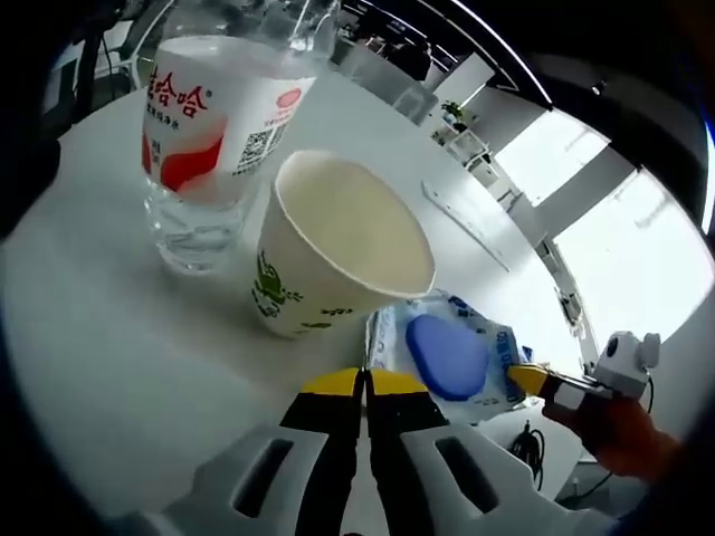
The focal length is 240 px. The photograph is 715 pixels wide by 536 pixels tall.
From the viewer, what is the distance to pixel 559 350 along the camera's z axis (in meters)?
0.517

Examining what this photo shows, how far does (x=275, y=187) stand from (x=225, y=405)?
3.97 inches

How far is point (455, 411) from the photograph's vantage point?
0.511 feet

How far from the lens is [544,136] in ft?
8.836

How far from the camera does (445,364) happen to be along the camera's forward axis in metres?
0.168

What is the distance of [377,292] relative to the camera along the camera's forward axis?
71 millimetres

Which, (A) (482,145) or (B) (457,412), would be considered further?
(A) (482,145)

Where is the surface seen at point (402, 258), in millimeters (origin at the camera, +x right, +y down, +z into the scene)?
(17, -4, 106)

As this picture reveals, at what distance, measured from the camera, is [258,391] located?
0.098 m

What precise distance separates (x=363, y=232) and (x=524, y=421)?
1.119ft

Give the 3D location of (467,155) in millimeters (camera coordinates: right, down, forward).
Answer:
(1439, -1546, 2817)

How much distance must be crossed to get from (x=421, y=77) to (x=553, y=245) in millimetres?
2398

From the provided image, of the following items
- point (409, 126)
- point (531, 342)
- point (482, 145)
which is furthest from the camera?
point (482, 145)

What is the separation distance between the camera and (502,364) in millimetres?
207

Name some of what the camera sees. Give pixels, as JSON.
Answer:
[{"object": "water bottle", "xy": [212, 123]}, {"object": "black cable", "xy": [525, 447]}, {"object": "white paper cup", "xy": [335, 251]}]

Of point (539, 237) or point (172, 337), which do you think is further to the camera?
point (539, 237)

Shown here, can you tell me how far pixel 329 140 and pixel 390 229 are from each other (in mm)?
233

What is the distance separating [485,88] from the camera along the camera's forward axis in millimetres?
4500
